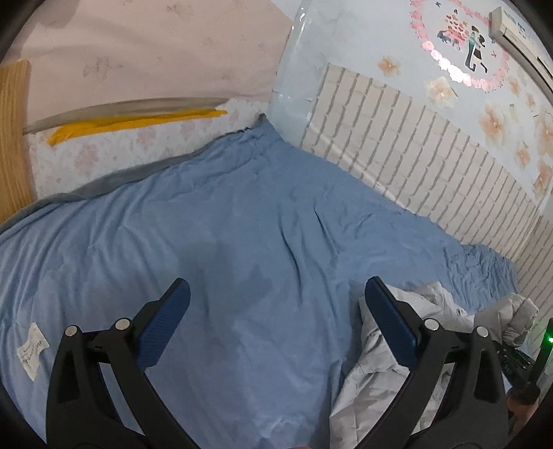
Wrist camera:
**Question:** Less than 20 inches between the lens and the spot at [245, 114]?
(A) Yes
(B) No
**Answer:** B

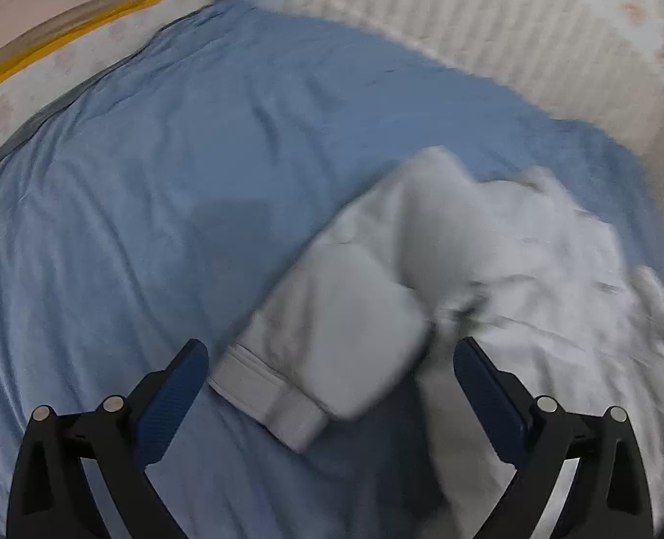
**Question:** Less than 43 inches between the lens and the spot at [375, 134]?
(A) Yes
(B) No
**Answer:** A

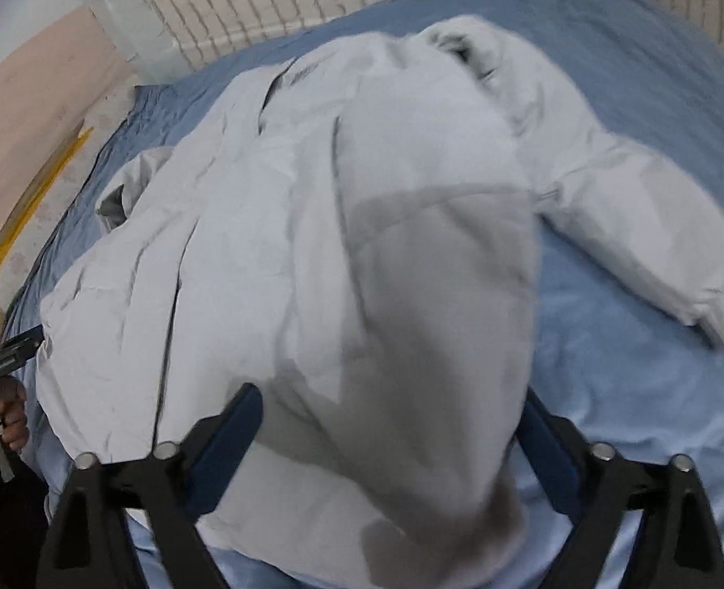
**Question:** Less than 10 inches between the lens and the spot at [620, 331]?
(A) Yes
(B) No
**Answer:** A

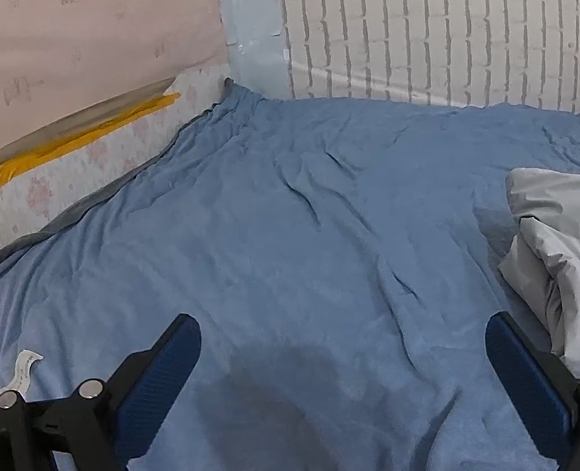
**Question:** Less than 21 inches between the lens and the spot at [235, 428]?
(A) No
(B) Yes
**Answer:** B

